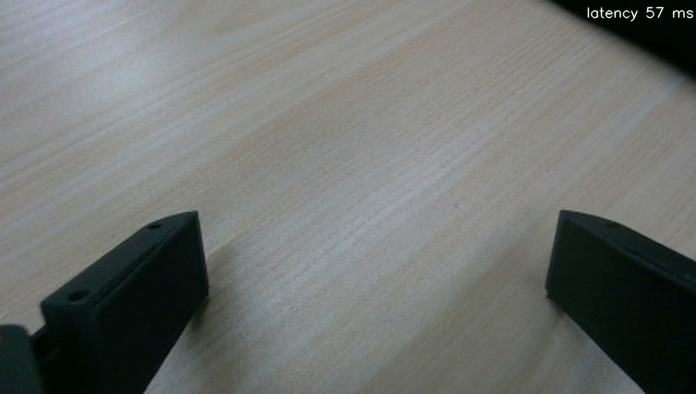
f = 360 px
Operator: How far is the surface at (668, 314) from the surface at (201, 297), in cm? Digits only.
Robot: 9.7
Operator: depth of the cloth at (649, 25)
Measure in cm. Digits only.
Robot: 14.8
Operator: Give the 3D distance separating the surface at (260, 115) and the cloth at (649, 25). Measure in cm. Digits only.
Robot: 16.5
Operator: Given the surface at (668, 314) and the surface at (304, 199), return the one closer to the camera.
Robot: surface at (668, 314)
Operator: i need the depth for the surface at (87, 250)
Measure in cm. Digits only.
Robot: 10.4
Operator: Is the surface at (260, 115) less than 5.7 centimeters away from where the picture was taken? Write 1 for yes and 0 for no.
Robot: 0
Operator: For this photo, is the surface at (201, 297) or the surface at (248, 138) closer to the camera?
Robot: surface at (201, 297)
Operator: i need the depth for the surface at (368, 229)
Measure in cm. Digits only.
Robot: 10.8
